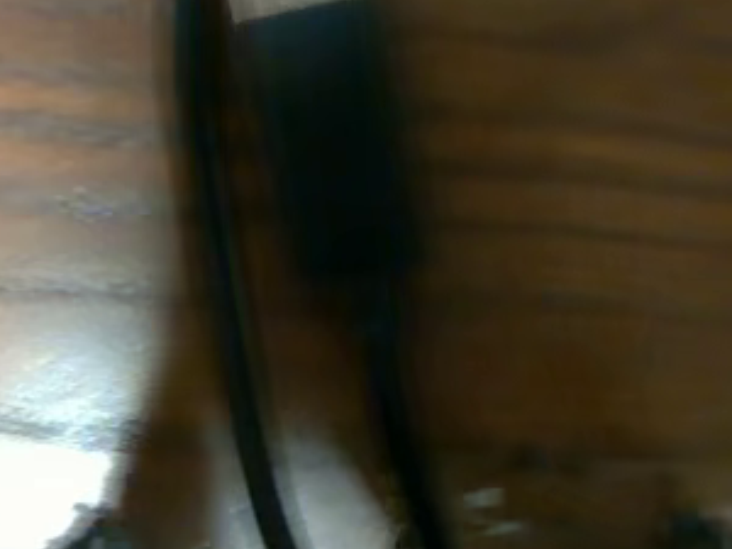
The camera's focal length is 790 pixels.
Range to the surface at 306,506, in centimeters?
Around 9.4 centimetres.
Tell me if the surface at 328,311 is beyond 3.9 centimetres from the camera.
Yes.
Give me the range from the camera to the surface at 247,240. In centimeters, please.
Around 8.8 centimetres.
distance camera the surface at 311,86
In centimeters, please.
Around 8.4 centimetres.
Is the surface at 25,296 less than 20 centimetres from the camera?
Yes.
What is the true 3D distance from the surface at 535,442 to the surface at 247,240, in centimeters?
Around 4.1 centimetres.
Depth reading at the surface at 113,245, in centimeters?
Around 8.8 centimetres.
